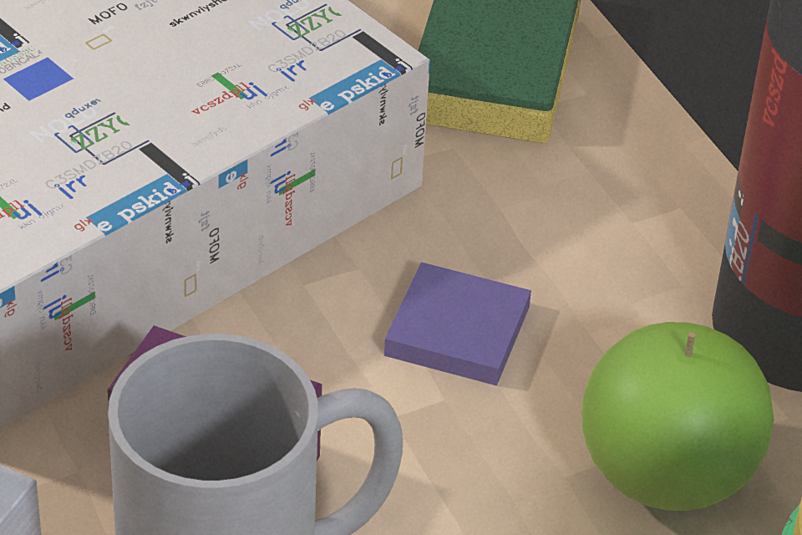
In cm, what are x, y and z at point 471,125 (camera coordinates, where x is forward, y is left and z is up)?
(105.7, -3.1, 6.2)

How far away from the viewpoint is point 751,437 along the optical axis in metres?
0.876

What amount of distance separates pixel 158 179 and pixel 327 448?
0.121 m

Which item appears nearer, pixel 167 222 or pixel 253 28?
pixel 167 222

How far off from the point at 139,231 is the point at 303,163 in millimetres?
82

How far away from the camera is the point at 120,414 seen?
799 mm

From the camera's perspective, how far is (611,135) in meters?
1.065

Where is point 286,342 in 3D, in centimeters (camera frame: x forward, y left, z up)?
(96.5, 4.5, -3.0)

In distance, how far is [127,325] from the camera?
0.944 meters

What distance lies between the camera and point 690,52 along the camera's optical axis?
3.645 ft

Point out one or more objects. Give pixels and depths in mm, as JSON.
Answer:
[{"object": "tile", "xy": [458, 323], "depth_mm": 963}]

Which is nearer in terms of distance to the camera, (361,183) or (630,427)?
(630,427)

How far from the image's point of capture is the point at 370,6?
1.123 meters

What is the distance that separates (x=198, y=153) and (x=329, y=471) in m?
0.133

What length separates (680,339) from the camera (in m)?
0.885

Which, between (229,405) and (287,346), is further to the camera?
(287,346)

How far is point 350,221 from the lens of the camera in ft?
3.317

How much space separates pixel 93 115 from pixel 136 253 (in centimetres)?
6.4
